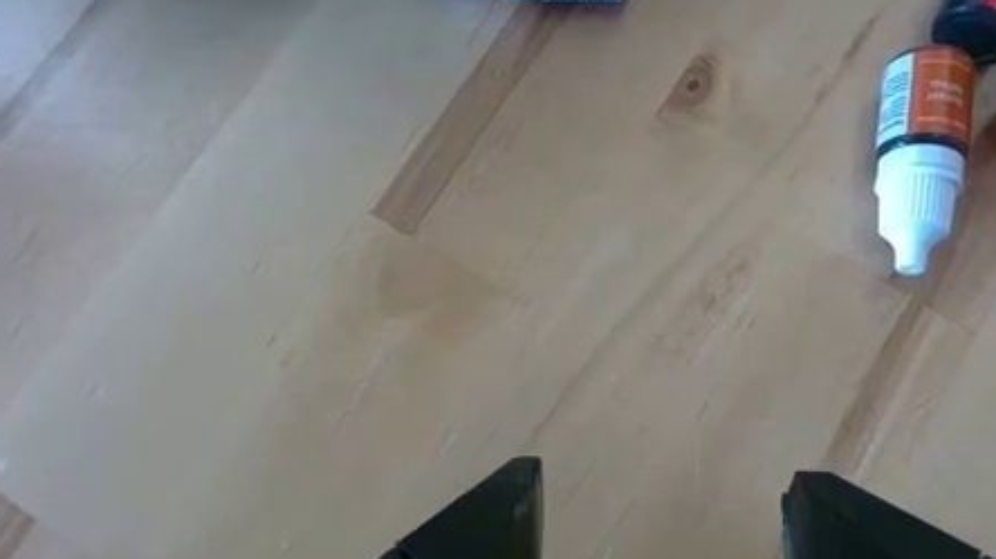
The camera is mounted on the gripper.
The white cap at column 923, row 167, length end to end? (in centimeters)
2.7 cm
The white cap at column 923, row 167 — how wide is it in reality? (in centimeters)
1.5 cm
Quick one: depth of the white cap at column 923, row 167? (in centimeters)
15.0 cm
